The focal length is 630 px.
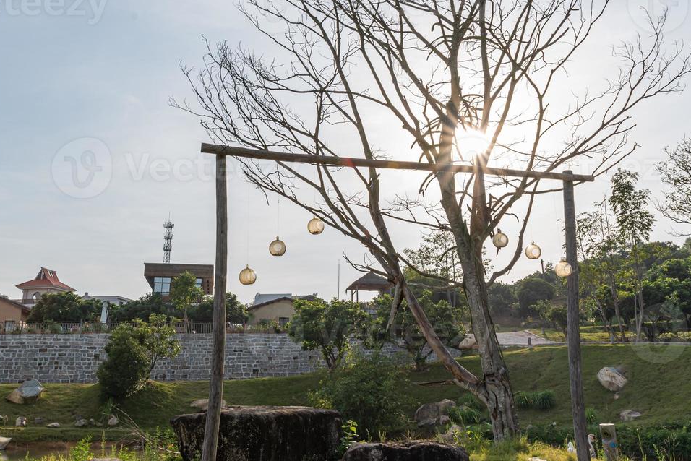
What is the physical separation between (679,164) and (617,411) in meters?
12.1

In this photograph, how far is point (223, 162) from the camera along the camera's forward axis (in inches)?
215

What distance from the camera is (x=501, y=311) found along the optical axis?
65.3 m

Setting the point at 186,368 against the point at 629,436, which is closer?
the point at 629,436

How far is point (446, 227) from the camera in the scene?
12.4 meters

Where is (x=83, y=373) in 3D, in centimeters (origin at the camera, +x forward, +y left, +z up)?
(3636, 1511, -822)

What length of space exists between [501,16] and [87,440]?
35.9 ft

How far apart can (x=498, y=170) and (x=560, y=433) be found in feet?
61.0

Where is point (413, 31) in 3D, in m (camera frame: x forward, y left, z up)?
(12.40, -1.36, 3.98)

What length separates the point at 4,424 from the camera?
88.9ft

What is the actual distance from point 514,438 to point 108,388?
23.8 metres

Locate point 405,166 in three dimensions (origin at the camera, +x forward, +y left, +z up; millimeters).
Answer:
(6516, -613, 670)

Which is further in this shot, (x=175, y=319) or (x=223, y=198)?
(x=175, y=319)

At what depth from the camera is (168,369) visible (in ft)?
122

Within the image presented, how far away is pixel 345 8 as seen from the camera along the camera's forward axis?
12357 mm

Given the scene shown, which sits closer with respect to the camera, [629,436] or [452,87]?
[452,87]

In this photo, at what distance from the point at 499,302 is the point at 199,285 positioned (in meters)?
30.6

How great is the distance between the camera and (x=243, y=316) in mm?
52541

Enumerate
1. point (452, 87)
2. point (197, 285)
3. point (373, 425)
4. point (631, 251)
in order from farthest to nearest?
1. point (197, 285)
2. point (631, 251)
3. point (373, 425)
4. point (452, 87)

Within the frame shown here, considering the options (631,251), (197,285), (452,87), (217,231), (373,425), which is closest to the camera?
(217,231)

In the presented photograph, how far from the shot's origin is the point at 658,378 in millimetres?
28384

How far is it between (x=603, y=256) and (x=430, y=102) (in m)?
26.3

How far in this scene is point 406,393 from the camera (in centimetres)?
3150
